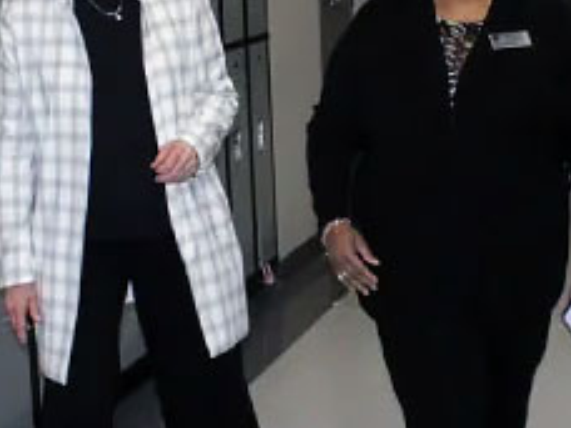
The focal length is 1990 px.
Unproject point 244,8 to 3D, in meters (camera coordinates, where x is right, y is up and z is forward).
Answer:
(-0.15, 0.76, 7.37)

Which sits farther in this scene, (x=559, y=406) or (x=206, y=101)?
(x=559, y=406)

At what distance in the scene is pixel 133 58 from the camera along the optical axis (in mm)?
3763

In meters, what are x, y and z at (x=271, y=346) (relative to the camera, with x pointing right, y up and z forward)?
(-0.04, -0.43, 6.53)

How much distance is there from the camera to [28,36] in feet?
12.2

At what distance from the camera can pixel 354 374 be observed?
19.9 ft

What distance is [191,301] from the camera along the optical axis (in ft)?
12.6

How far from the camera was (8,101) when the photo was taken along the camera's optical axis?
3.74 meters

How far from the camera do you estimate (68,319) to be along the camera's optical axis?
3.73 meters

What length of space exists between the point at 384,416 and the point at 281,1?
280cm

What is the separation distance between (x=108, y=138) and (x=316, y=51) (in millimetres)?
4861

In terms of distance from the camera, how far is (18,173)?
3738 mm

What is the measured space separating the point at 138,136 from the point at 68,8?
268 mm

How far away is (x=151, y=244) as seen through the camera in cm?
381

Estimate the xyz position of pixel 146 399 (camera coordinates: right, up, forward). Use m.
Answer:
(-0.41, -0.55, 5.93)

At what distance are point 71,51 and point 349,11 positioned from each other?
6371 mm

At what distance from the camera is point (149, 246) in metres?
3.82

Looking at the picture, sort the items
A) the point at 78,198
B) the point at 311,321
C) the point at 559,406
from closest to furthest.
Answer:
1. the point at 78,198
2. the point at 559,406
3. the point at 311,321

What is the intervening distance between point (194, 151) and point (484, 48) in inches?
22.5

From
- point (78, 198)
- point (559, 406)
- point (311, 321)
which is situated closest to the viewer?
point (78, 198)

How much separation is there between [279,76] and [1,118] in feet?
13.8

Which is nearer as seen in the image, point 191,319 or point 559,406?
point 191,319
